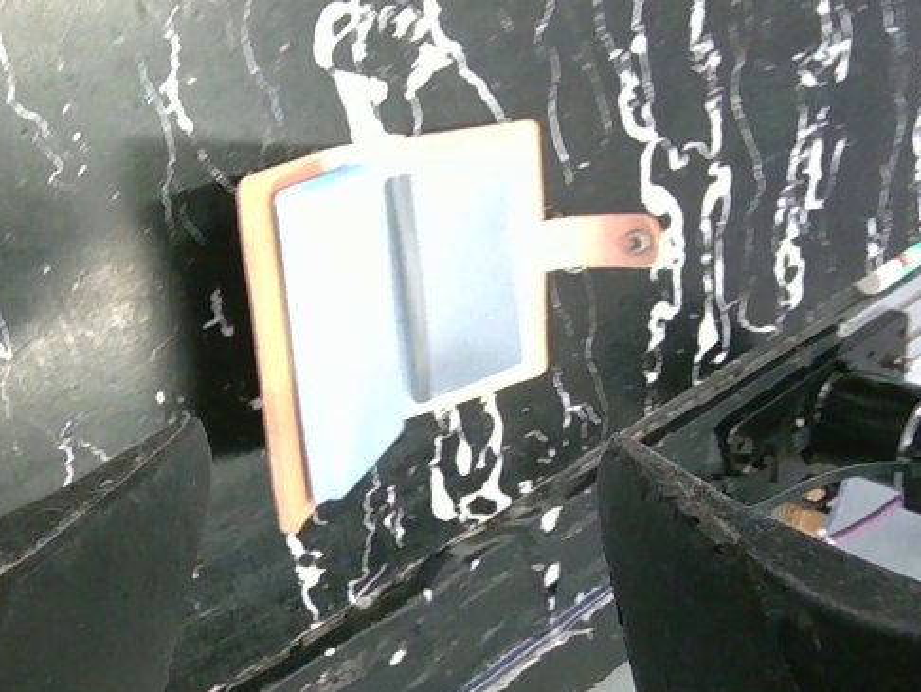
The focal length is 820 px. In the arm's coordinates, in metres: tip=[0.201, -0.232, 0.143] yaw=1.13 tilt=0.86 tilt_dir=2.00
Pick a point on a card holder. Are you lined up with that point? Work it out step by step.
Card holder: at (408, 306)
Going straight down, the gripper lands at: (147, 313)
Offset right in the image ≈ 0.092 m
Offset up in the image ≈ -0.009 m
Image right, in the arm's axes = (cos(yaw), sin(yaw)) = (cos(1.13), sin(1.13)) = (0.427, 0.904)
Image up, in the arm's axes = (-sin(yaw), cos(yaw)) = (-0.904, 0.427)
Move = offset right * image right + offset up * image up = 0.092 * (0.427, 0.904) + (-0.009) * (-0.904, 0.427) = (0.047, 0.079) m
New position = tip + move = (0.201, -0.232) + (0.047, 0.079) = (0.248, -0.153) m
Distance to move = sqrt(0.047^2 + 0.079^2) = 0.092 m
Lined up (within 0.02 m)? 0.092 >= 0.02, so no
